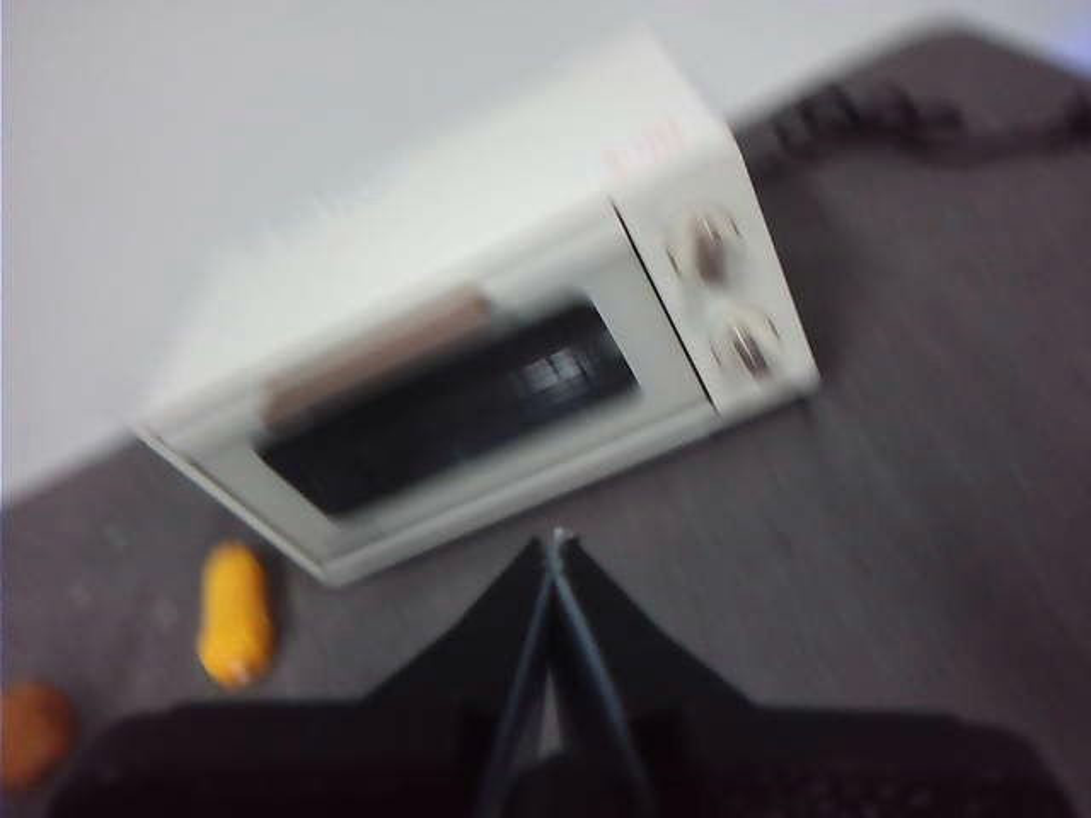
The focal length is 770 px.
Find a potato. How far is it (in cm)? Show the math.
Location: (31, 731)
Opposite edges: (38, 682), (38, 781)
Apparent size = 781 - 682 = 99 px
Real size: about 7.1 cm
Depth = focal length * real size / apparent size = 770 * 7.1 / 99 = 55.2 cm
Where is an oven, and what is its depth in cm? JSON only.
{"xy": [479, 358], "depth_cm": 42.9}
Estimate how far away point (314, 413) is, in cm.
43.5
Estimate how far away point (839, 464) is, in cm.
45.0
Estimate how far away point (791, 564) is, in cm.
41.9
